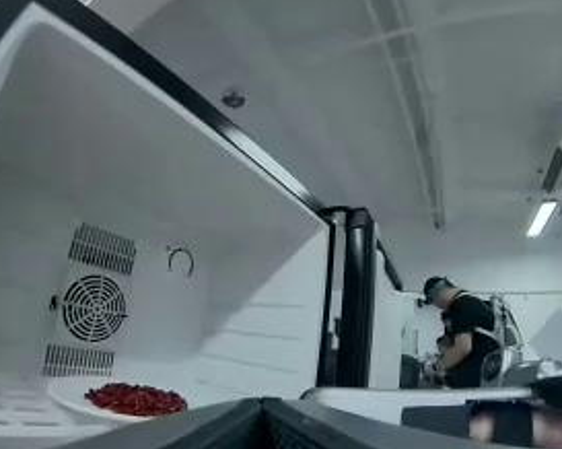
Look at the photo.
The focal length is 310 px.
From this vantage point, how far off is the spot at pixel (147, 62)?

About 19.3 cm.

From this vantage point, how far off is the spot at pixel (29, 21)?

About 12.5 cm.

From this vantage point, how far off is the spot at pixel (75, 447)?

About 6.0 cm.

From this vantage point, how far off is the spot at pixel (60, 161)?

About 25.4 cm.

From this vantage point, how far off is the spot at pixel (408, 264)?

About 495.9 cm.

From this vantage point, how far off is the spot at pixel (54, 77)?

About 16.2 cm.

